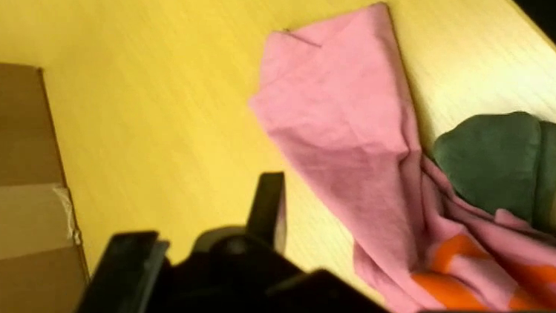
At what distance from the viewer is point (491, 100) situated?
35.6 centimetres

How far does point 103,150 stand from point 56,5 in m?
0.173

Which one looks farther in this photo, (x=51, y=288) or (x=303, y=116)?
(x=51, y=288)

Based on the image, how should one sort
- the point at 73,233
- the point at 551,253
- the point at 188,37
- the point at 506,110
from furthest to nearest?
1. the point at 73,233
2. the point at 188,37
3. the point at 506,110
4. the point at 551,253

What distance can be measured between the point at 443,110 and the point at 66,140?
0.416 metres

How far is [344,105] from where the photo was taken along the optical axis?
15.64 inches

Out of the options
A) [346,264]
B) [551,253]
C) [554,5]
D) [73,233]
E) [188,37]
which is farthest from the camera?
[554,5]

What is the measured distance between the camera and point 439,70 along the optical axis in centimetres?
37.8

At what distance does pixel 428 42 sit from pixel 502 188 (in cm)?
12.0

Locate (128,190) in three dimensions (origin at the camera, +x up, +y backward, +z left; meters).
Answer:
(-0.033, -0.559, 0.145)

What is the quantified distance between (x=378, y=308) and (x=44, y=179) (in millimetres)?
568

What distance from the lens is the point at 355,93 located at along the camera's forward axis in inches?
15.36

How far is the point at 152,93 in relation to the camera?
0.536 meters

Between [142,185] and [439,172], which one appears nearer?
[439,172]

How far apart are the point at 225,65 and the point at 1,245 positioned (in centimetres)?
27.3

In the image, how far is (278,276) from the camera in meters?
0.104

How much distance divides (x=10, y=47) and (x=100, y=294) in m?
0.650

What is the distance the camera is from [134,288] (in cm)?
10.4

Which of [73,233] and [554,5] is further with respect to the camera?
[554,5]

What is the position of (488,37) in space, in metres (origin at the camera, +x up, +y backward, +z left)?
(0.082, -0.357, -0.144)

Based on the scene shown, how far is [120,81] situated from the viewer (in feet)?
1.840

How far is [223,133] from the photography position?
49.3 cm

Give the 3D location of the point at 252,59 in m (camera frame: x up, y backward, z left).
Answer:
(0.084, -0.473, 0.022)
